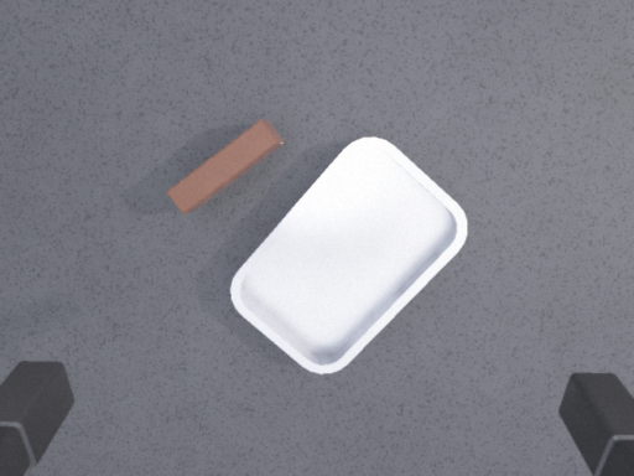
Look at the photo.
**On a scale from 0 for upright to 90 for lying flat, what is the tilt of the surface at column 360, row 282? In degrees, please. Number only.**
90

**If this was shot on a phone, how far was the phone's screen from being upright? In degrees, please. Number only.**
78

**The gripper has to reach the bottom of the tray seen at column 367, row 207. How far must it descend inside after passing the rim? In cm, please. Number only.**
1.3

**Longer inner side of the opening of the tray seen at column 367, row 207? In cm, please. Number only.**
9.9

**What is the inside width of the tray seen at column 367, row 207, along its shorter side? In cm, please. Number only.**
6.2

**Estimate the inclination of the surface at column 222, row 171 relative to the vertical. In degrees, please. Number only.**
90

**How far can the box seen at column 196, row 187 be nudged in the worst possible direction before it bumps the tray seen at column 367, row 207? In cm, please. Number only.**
2.3

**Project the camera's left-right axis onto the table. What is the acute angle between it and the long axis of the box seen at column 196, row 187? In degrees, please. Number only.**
36

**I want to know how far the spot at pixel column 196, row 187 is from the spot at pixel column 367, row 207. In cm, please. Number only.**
8.1

